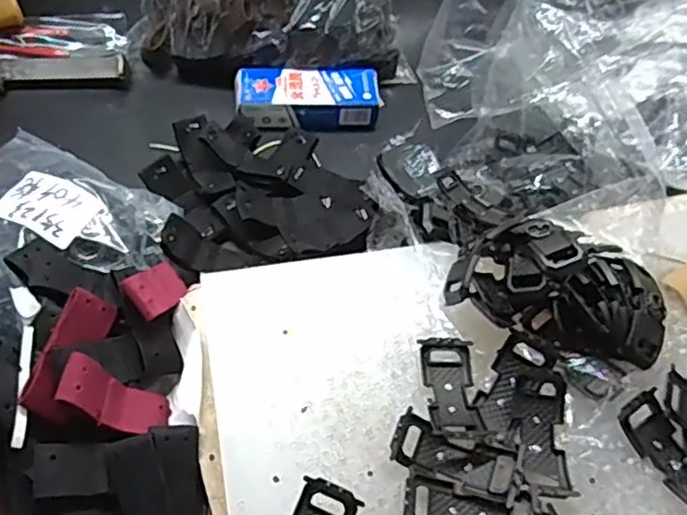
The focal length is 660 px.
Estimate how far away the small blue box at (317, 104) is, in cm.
49.6
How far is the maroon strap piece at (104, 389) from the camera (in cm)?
33.0
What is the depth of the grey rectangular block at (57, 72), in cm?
51.0
